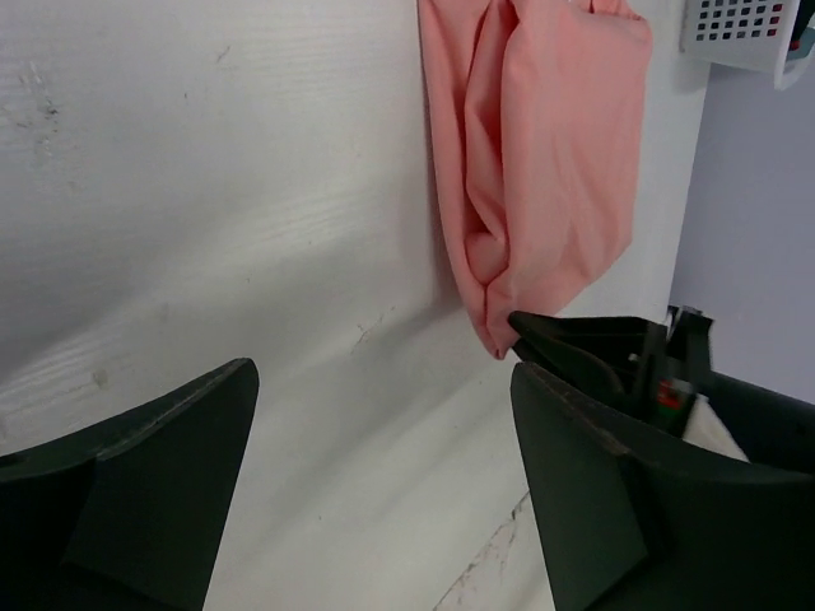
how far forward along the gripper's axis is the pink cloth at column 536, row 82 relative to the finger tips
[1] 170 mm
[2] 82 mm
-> 1
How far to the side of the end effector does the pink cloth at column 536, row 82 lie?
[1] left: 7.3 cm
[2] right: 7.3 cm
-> 2
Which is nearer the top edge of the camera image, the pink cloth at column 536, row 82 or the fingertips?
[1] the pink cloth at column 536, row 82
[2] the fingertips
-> 1
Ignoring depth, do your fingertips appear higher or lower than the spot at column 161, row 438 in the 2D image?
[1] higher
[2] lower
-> 1
